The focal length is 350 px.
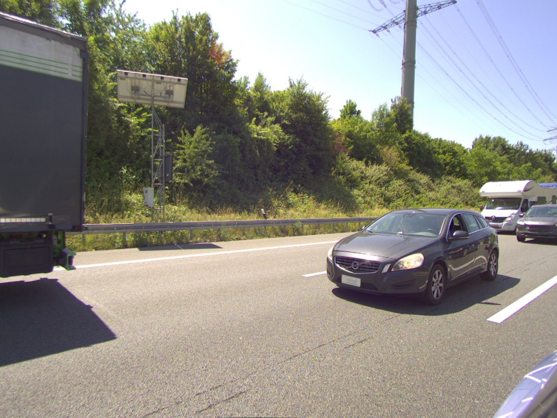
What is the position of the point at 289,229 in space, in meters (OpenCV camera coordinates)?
(0.51, 1.02, 17.64)

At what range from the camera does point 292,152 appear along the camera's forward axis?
2701cm

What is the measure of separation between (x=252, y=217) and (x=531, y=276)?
11.0 metres

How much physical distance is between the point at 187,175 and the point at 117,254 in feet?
28.8

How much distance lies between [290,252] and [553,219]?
11848mm

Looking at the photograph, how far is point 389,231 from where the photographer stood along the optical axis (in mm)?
6725

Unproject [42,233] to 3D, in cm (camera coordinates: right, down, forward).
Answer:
(-399, 41, 563)

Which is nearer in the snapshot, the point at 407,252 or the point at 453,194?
the point at 407,252

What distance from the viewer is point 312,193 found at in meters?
25.5

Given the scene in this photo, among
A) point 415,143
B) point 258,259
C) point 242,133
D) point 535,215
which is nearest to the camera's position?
point 258,259

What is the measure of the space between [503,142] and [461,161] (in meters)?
29.2

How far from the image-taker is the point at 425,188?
38172 mm

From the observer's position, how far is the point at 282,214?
20613 millimetres

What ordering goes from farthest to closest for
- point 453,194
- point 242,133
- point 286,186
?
point 453,194
point 286,186
point 242,133

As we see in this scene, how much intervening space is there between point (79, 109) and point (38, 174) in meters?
1.10

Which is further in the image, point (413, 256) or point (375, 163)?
point (375, 163)

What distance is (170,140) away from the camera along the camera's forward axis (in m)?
20.7

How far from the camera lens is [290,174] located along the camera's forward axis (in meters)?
26.0

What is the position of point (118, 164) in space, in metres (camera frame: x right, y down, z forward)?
(-8.19, -2.18, 17.17)

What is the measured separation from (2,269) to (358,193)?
27572 mm

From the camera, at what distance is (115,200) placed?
1526cm

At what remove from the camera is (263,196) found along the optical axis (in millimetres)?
22016
